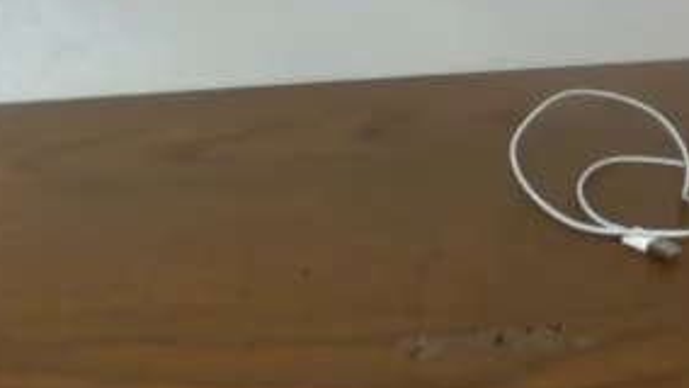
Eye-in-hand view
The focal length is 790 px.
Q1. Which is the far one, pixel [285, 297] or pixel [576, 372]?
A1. pixel [285, 297]

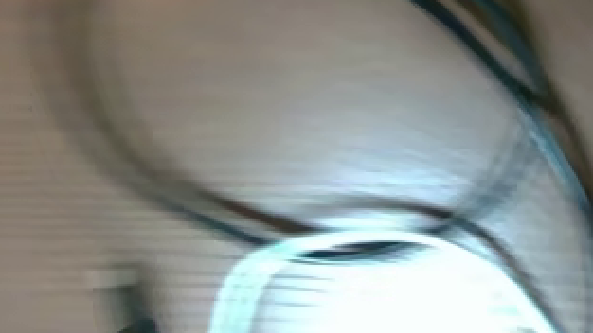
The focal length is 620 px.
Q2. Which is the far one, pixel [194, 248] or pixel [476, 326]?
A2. pixel [194, 248]

